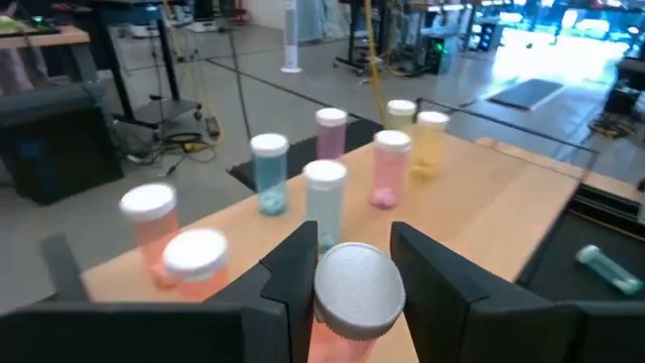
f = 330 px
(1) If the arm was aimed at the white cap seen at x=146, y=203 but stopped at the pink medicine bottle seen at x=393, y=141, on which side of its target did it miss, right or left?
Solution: Right
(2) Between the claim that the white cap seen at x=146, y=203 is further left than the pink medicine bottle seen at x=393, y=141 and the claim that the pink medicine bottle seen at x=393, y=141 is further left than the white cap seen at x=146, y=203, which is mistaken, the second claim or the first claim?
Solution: The second claim
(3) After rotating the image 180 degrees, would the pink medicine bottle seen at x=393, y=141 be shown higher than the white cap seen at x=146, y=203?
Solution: No
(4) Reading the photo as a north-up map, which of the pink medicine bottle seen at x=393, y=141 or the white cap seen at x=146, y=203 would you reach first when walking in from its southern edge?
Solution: The white cap
